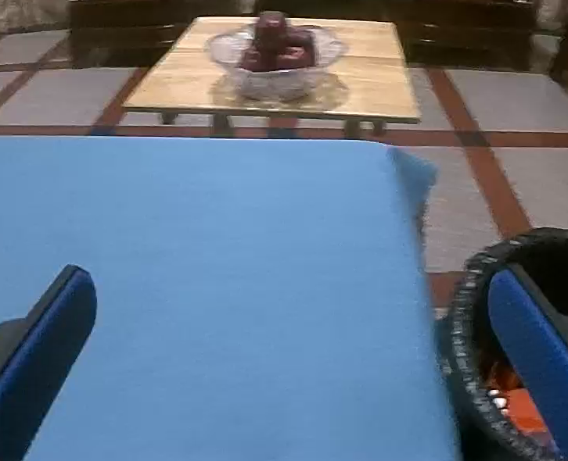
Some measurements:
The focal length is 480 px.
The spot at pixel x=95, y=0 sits 208.3 cm from the camera.
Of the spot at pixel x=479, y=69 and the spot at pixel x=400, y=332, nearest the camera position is the spot at pixel x=400, y=332.
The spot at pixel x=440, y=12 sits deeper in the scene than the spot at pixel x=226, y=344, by 157.5 cm.
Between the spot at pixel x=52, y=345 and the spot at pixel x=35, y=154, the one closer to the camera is the spot at pixel x=52, y=345.
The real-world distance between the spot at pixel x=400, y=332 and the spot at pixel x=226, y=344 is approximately 17.7 cm.
